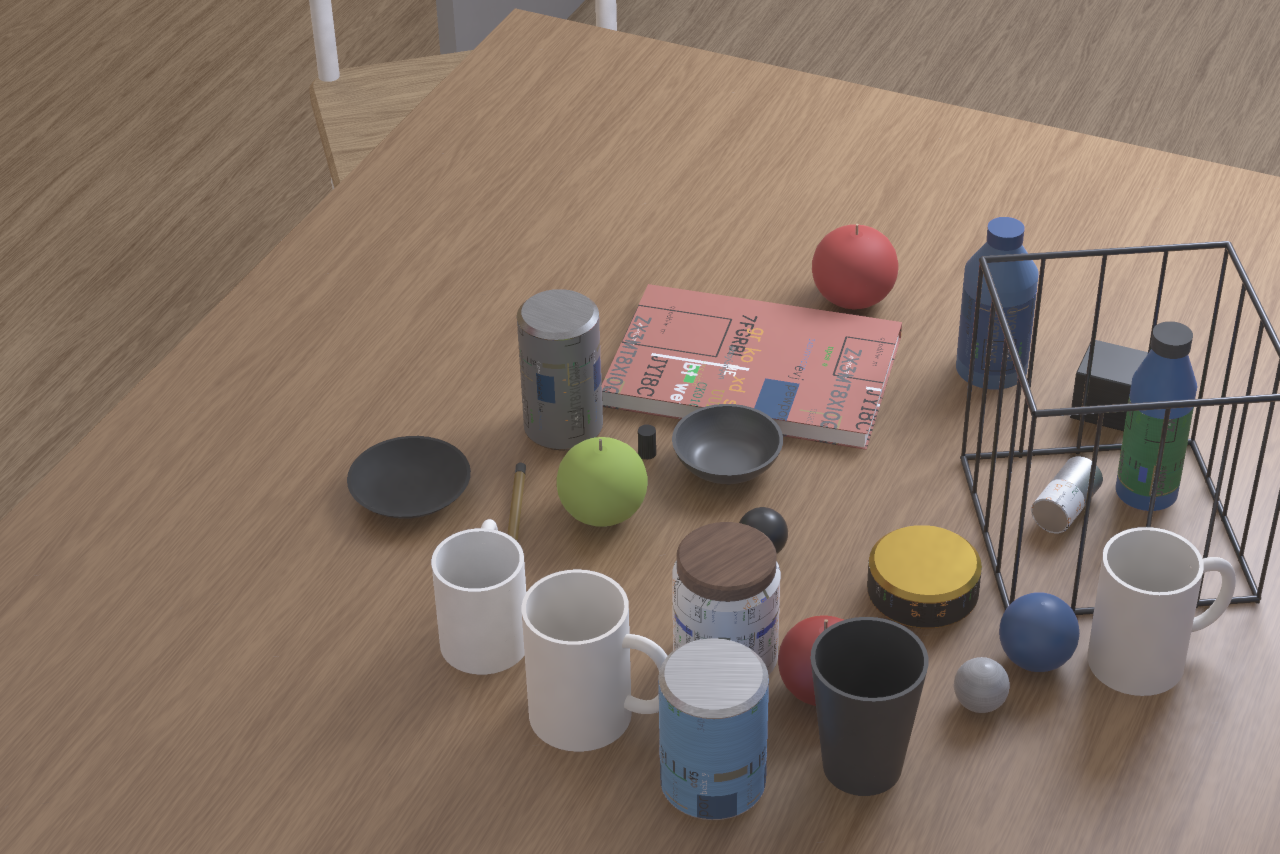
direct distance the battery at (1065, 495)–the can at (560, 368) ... 0.41 m
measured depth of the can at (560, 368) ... 1.82 m
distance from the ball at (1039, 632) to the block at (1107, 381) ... 0.30 m
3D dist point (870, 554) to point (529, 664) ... 0.29 m
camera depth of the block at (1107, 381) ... 1.86 m
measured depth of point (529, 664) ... 1.59 m
